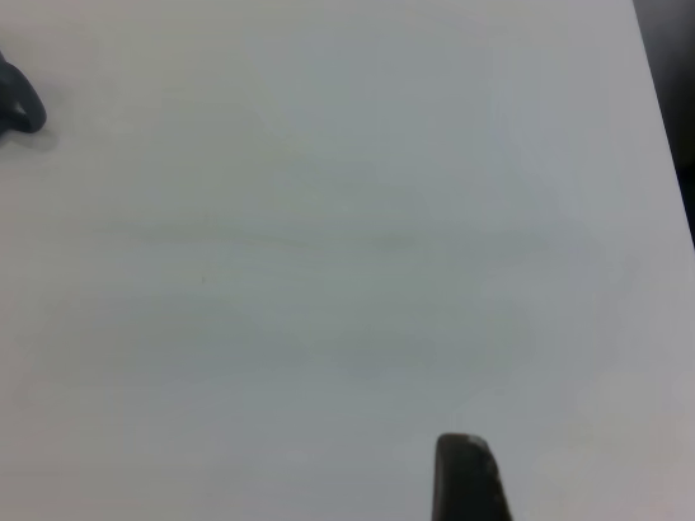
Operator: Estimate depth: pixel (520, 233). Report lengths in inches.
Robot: 21.7
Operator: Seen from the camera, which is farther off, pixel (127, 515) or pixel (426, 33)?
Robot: pixel (426, 33)
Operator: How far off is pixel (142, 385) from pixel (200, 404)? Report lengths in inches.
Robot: 1.5
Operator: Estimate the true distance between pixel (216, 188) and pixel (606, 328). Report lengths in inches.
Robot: 11.2
